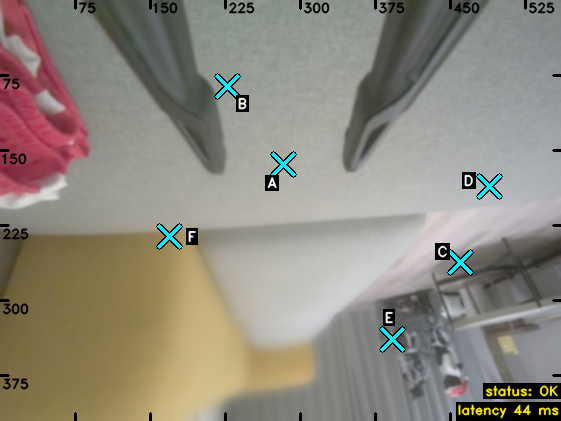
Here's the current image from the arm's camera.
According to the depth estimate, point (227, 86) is 9.4 inches from the camera.
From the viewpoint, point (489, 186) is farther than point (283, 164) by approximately 4.7 inches.
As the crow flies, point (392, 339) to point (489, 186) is 127.3 inches.
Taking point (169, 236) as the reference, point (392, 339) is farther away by 103.1 inches.
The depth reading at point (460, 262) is 91.4 inches.
